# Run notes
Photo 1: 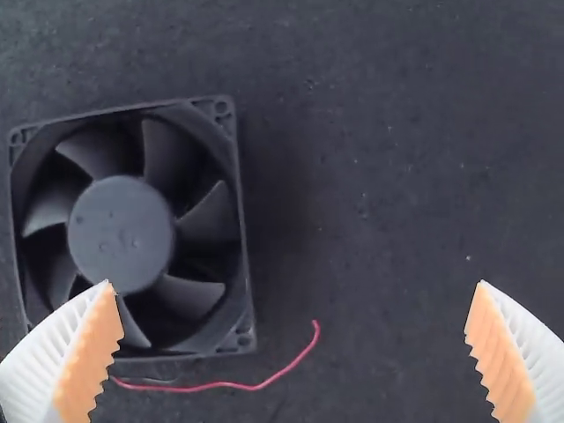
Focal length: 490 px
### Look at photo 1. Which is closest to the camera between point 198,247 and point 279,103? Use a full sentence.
Comparing point 198,247 with point 279,103, the nearer to the camera is point 198,247.

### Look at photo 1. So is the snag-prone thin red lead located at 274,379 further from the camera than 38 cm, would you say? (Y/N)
N

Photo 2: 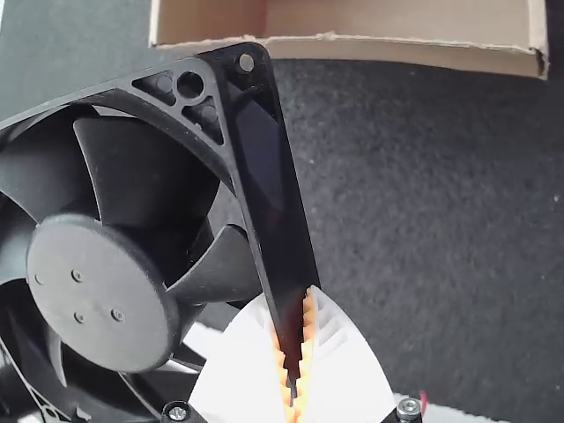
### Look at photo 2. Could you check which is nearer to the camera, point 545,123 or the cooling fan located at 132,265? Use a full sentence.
Of point 545,123 and the cooling fan located at 132,265, the one in front from the camera's view is the cooling fan located at 132,265.

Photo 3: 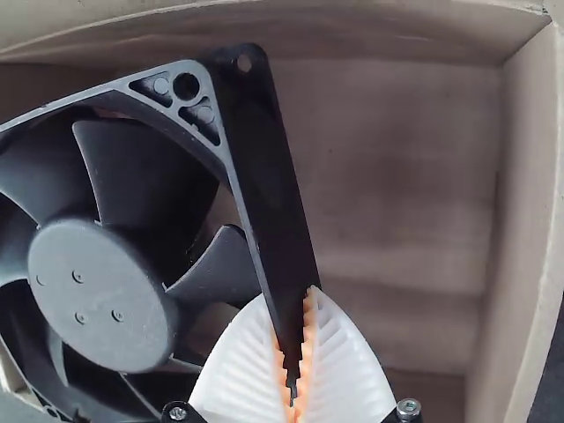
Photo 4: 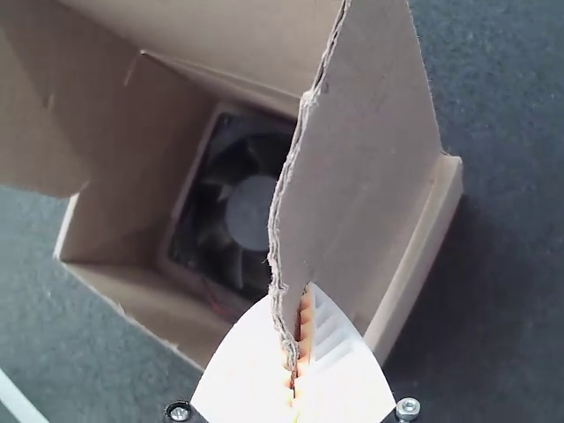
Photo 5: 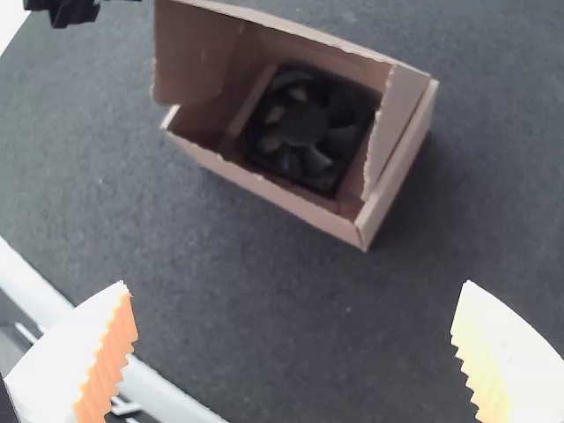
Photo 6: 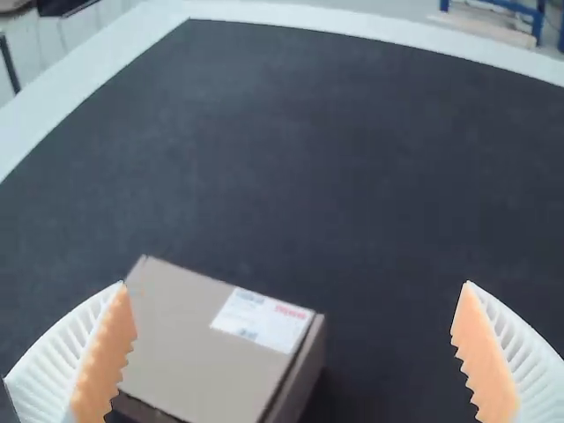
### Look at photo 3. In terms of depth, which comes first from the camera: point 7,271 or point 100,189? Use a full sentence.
Of point 7,271 and point 100,189, nearest the camera position is point 100,189.

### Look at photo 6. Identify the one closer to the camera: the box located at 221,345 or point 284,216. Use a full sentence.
Looking at the box located at 221,345 and point 284,216, what sits nearer the lens is the box located at 221,345.

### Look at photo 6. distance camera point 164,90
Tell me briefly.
Point 164,90 appears at a camera distance of 82.3 cm.

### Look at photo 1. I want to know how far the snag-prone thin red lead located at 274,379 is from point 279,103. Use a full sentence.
In the real scene, the snag-prone thin red lead located at 274,379 and point 279,103 are separated by 11.7 cm, point to point.

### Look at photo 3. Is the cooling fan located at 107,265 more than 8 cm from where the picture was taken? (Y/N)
Y

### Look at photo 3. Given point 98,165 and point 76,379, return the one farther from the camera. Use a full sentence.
Of point 98,165 and point 76,379, the more remote from the camera is point 76,379.

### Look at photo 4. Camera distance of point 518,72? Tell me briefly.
Along the camera's viewing axis, point 518,72 is 24.6 cm out.

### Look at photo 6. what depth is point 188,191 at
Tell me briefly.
Point 188,191 has a depth from the camera of 62.3 cm.

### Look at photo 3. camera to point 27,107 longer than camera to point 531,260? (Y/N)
Y

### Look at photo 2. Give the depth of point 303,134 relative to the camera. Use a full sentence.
The estimated depth of point 303,134 from the camera is 27.7 cm.

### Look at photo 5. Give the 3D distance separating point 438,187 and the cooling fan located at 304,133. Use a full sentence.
The distance separating point 438,187 and the cooling fan located at 304,133 is roughly 12.3 cm.

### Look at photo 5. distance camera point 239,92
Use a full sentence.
Seen from the camera, point 239,92 lies at a depth of 43.5 cm.

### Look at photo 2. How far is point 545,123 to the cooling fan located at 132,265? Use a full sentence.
The vector from point 545,123 to the cooling fan located at 132,265 has a length of 19.6 cm.

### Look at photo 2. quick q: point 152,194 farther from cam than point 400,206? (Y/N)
N

